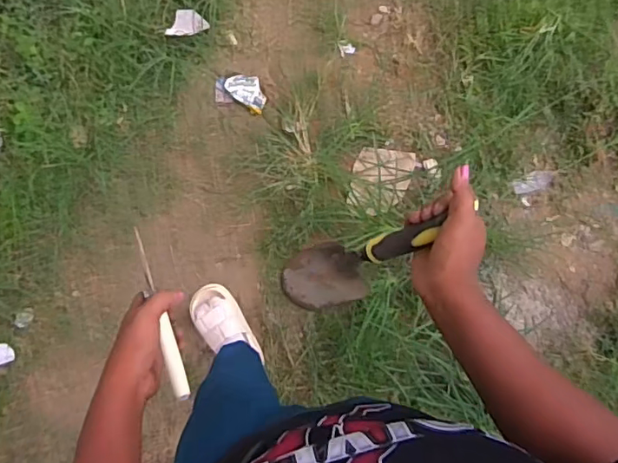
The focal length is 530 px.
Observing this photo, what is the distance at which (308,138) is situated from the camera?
4.548 feet

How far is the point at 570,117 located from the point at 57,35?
1366 millimetres

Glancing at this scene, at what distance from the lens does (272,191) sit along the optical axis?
4.439 ft

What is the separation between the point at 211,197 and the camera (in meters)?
1.366

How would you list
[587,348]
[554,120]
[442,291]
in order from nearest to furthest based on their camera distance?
[442,291] < [587,348] < [554,120]

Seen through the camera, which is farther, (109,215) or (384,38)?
(384,38)

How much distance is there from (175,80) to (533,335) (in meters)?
1.093

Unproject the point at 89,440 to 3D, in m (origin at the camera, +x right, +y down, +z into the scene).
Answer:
(-0.174, 0.166, 0.423)

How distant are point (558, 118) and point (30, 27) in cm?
141.2

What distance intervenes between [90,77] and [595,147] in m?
1.303

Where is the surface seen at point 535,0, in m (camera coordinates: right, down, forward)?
(0.591, -0.602, 1.385)

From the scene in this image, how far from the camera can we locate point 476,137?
1345mm

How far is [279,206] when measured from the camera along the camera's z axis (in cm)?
134.1

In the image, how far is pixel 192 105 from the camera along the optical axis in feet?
4.547

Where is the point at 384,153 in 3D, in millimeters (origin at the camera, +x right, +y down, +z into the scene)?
(195, -200, 1367)

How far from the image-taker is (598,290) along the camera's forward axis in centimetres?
127.2

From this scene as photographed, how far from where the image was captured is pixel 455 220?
45.8cm

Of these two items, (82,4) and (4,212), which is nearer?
(4,212)

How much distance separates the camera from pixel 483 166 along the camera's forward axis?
51.80 inches

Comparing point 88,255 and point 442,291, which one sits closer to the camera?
point 442,291

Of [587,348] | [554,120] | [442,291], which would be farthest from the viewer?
[554,120]

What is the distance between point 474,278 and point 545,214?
3.229 ft

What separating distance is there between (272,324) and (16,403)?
61.2cm
